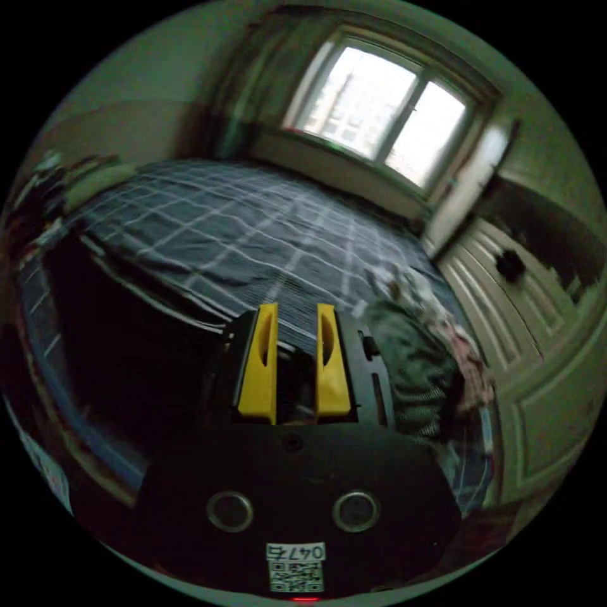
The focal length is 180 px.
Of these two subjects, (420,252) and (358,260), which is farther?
(420,252)

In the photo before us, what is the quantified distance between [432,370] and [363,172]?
6.347 feet

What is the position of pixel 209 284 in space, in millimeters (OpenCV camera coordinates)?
(-244, -60, 438)

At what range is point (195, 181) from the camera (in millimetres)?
822

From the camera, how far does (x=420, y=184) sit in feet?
4.77

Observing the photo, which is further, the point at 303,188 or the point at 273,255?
the point at 303,188

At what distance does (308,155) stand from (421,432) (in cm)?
219.2

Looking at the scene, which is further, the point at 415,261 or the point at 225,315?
the point at 415,261

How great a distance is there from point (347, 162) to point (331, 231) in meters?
1.21

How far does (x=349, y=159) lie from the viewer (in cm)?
141.2

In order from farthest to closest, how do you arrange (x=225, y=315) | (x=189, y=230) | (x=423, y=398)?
(x=189, y=230) → (x=225, y=315) → (x=423, y=398)

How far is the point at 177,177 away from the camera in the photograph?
0.81 metres

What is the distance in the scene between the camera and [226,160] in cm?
133.2

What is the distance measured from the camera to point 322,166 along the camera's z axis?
151.9 cm

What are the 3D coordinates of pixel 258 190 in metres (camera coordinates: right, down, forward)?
(-0.274, -0.744, 0.981)

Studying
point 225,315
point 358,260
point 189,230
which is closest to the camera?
point 225,315

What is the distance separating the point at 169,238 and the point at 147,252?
98mm

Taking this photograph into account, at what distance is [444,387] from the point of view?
1.054 ft

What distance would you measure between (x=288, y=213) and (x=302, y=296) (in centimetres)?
60.2

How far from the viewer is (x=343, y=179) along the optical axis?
1577 millimetres

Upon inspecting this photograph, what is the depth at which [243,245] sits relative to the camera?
0.59 m

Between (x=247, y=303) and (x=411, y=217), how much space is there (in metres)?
2.07

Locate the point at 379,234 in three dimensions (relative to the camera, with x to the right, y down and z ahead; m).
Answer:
(0.606, -0.559, 1.238)
